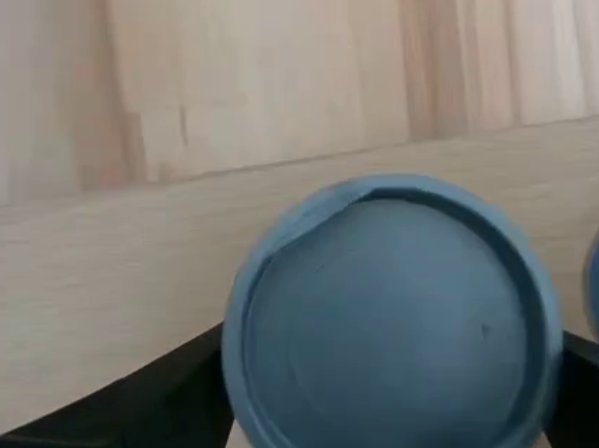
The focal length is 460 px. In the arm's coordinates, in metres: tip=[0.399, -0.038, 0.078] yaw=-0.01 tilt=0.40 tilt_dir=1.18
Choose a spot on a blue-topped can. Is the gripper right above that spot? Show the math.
Blue-topped can: pixel (389, 376)
Spot straight below the gripper: (387, 337)
Gap right in the image ≈ -0.006 m
Gap up in the image ≈ -0.004 m
Image right, in the arm's axes = (cos(yaw), sin(yaw)) = (cos(-0.01), sin(-0.01)) = (1.000, -0.010)
Image up, in the arm's axes = (-sin(yaw), cos(yaw)) = (0.010, 1.000)
Move = gap right × image right + gap up × image up = -0.006 × (1.000, -0.010) + (-0.004) × (0.010, 1.000) = (-0.006, -0.004) m
New position = tip + move = (0.399, -0.038) + (-0.006, -0.004) = (0.393, -0.042) m
Distance to move = √((-0.006)² + (-0.004)²) = 0.007 m
Lined up (within 0.02 m)? 0.007 < 0.02, so yes
